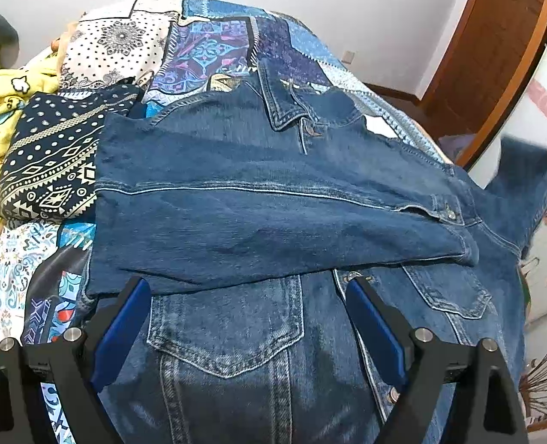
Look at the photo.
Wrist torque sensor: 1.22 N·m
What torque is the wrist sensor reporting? 1.22 N·m
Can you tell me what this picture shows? Blue denim clothing is spread out on a bed with a colourful patchwork cover, with two dark gripper fingers reaching in from the bottom of the view.
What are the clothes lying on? They are lying on a bed with a patchwork cover.
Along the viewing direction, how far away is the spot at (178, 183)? The scene depth at the spot at (178, 183) is 23.8 centimetres.
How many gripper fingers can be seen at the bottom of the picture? There are two gripper fingers.
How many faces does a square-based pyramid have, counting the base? Five faces
